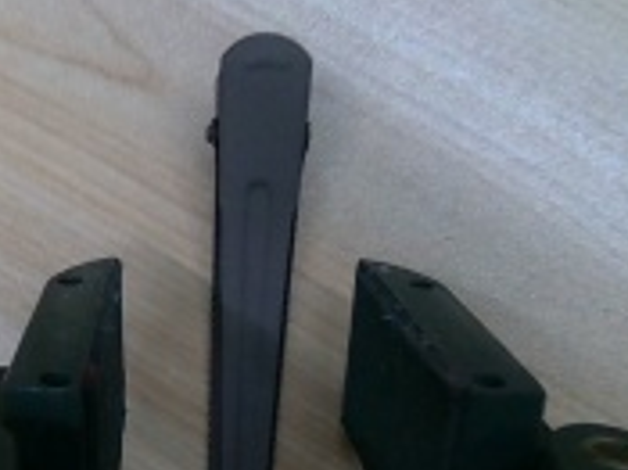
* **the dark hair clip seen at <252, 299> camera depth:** 10.9 centimeters
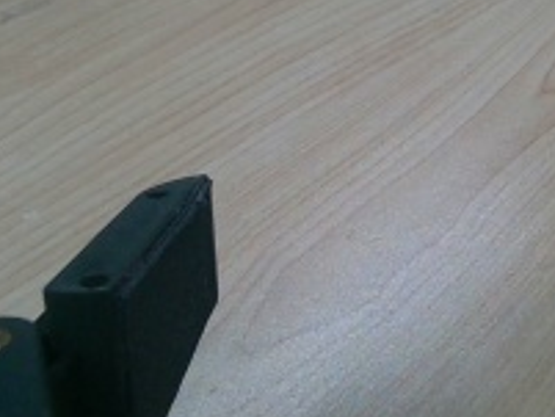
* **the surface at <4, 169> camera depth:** 18.7 centimeters
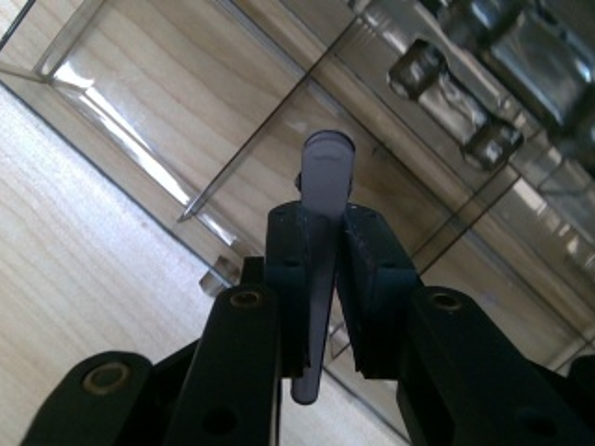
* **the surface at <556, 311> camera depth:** 15.7 centimeters
